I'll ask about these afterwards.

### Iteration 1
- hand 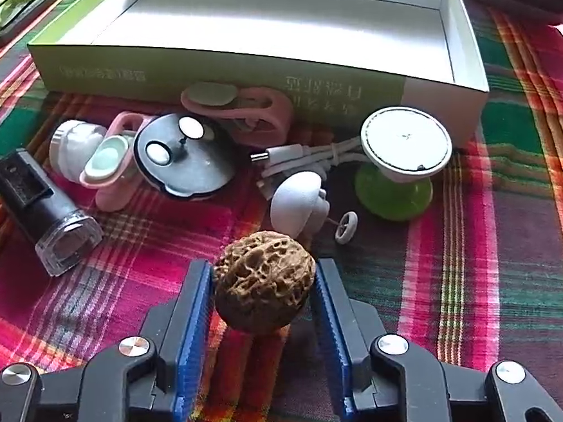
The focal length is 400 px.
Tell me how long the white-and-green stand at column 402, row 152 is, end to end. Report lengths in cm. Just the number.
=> 4.4

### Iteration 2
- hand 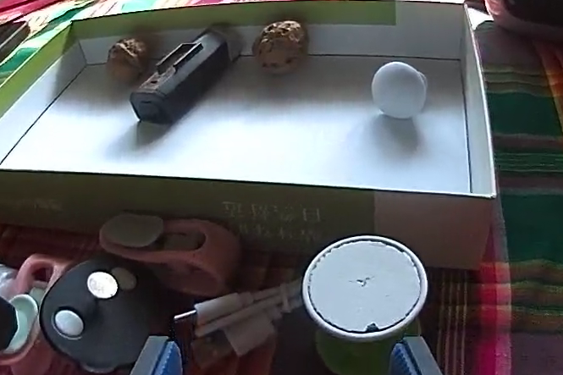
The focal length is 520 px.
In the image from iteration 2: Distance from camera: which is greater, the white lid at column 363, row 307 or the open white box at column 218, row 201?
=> open white box
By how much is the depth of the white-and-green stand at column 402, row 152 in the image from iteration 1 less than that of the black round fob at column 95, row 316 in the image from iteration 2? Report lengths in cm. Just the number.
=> 2.9
